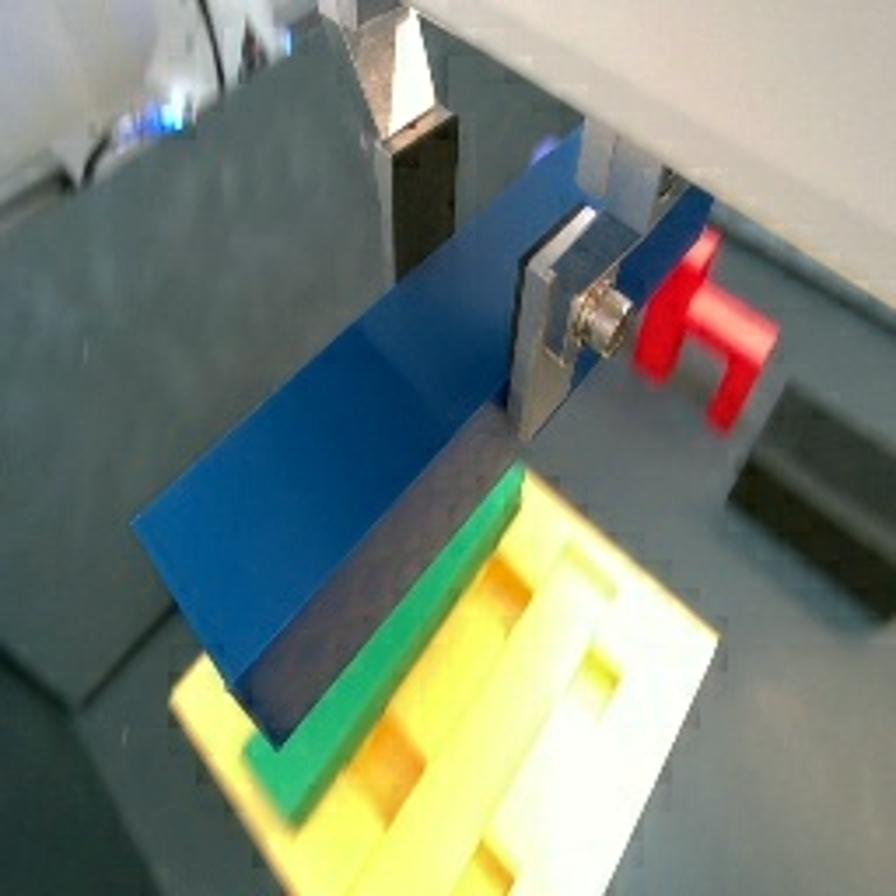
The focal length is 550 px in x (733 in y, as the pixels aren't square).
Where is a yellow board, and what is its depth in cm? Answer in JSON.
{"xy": [526, 743], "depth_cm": 30.5}
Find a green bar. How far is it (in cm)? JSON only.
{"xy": [299, 771], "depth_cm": 27.4}
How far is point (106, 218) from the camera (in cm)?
35.9
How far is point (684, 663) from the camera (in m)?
0.32
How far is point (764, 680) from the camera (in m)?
0.37
